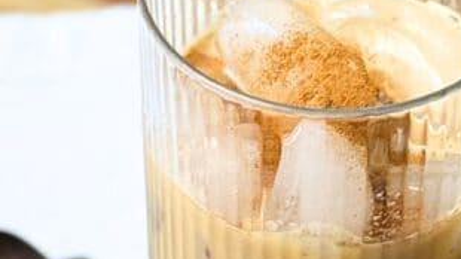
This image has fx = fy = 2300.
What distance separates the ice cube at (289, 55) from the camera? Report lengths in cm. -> Looking through the camera, the ice cube at (289, 55) is about 45.1 cm away.
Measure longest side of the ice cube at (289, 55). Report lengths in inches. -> The real-world length of the ice cube at (289, 55) comes to approximately 1.4 in.
